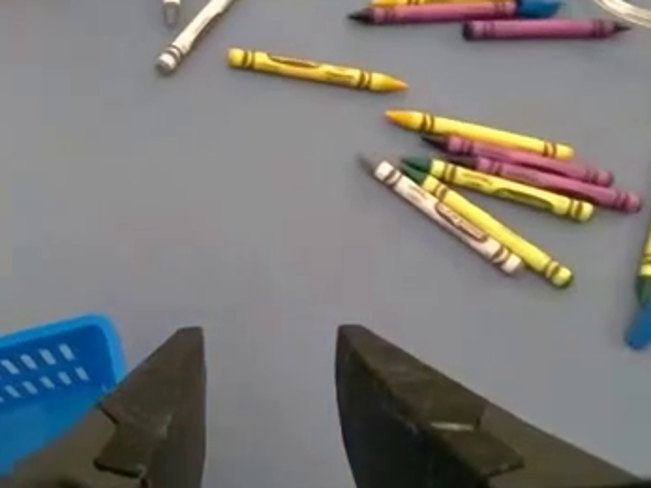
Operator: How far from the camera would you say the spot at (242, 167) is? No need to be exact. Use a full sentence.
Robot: The spot at (242, 167) is at a depth of 30 centimeters.
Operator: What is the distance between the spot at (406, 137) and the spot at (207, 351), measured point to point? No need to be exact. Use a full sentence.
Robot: The distance from the spot at (406, 137) to the spot at (207, 351) is 15 centimeters.
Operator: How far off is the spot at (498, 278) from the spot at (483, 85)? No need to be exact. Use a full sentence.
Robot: From the spot at (483, 85) to the spot at (498, 278) it is 11 centimeters.
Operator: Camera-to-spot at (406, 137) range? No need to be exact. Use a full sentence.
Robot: The spot at (406, 137) appears at a camera distance of 32 centimeters.
